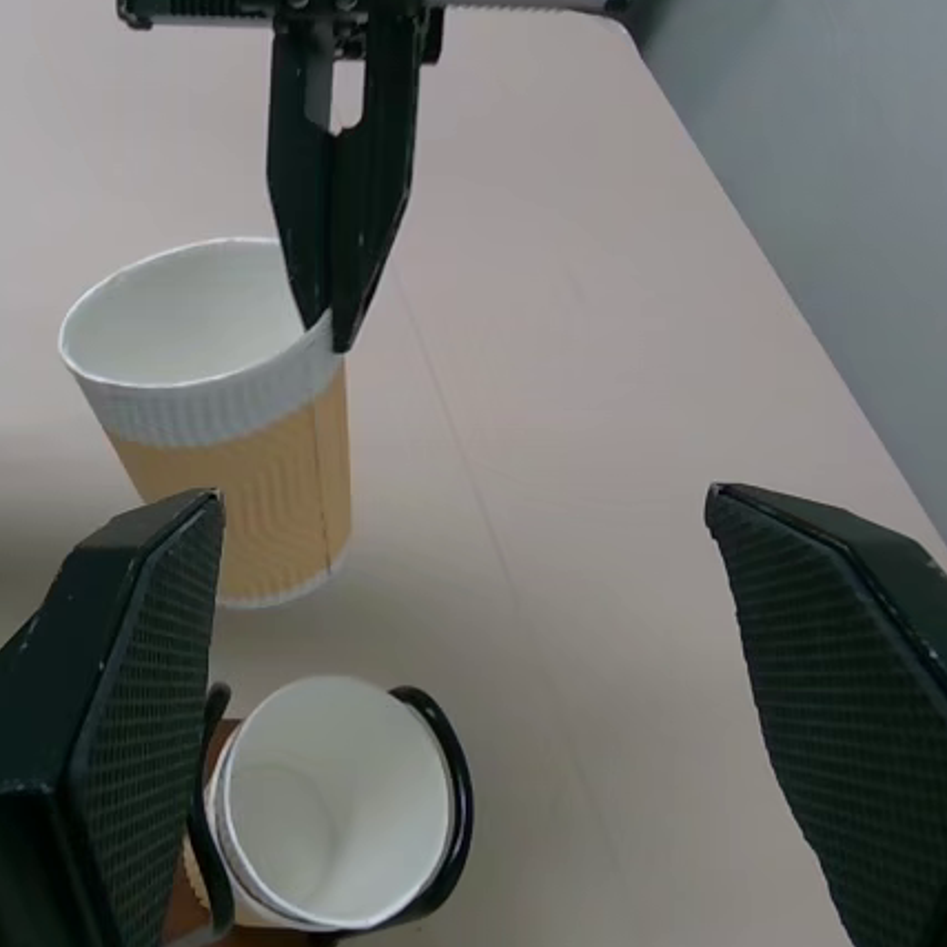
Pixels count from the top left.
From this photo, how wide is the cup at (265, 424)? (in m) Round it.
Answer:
0.06 meters.
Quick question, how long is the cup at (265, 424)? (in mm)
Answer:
107 millimeters.
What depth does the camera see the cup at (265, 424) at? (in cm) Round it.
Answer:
21 centimeters.
